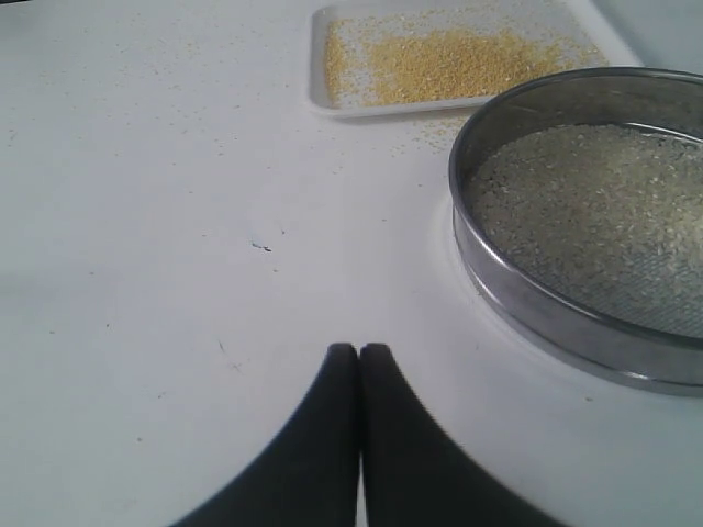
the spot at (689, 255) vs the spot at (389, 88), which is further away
spot at (389, 88)
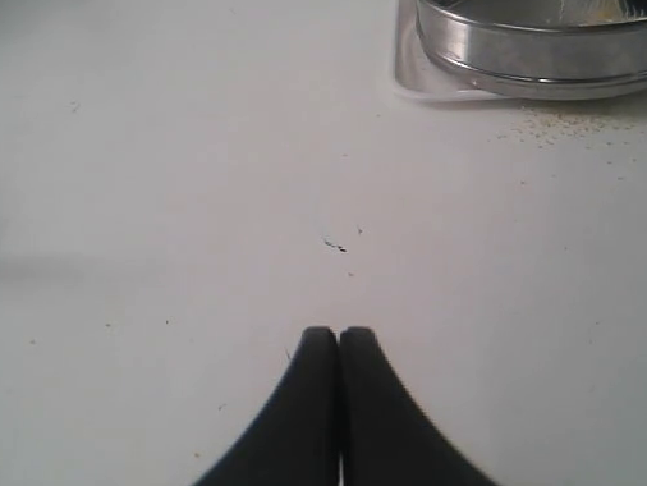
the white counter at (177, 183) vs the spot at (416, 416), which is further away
white counter at (177, 183)
